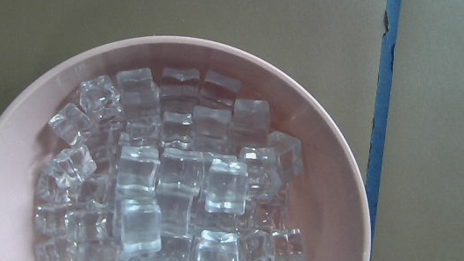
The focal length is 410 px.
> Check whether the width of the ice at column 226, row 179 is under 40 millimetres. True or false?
True.
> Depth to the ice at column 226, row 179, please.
24.2 centimetres.
